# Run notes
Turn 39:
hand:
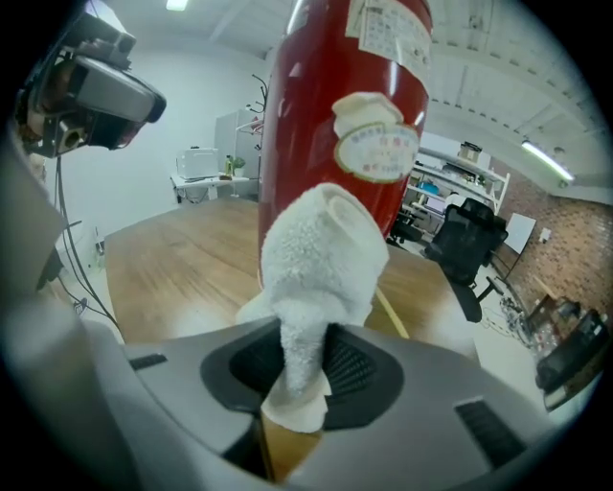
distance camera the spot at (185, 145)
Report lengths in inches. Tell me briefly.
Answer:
It's 52.1 inches away.
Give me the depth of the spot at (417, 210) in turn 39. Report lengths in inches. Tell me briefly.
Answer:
Around 86.0 inches.
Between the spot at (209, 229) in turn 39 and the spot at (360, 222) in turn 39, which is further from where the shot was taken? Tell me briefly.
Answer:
Probably the spot at (209, 229) in turn 39.
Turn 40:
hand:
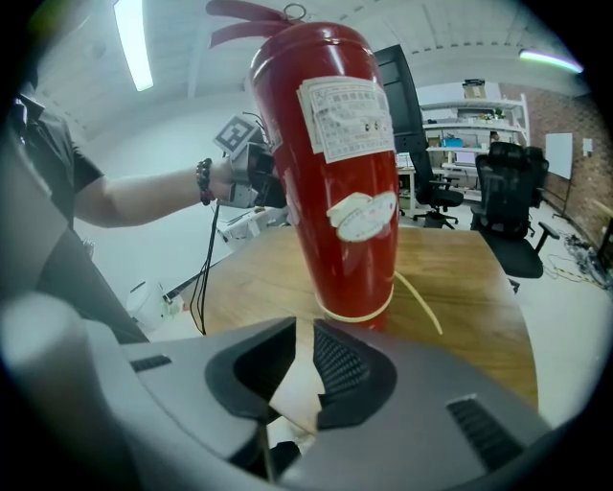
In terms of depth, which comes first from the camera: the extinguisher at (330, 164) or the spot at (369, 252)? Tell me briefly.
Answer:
It looks like the extinguisher at (330, 164) is nearer.
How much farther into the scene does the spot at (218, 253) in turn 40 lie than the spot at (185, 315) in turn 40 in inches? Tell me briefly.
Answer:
by 29.2 inches
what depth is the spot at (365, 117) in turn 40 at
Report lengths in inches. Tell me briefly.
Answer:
Maybe 3.0 inches.
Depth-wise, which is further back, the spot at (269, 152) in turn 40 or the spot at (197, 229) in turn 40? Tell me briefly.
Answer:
the spot at (197, 229) in turn 40
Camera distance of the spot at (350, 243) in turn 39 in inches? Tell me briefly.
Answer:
That's 2.4 inches.
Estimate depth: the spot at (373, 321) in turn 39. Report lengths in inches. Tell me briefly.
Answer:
Maybe 7.9 inches.
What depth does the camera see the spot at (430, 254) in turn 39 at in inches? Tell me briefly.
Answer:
The spot at (430, 254) in turn 39 sits about 32.0 inches away.
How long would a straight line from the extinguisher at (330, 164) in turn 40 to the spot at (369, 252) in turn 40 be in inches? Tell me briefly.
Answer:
The distance is about 3.4 inches.
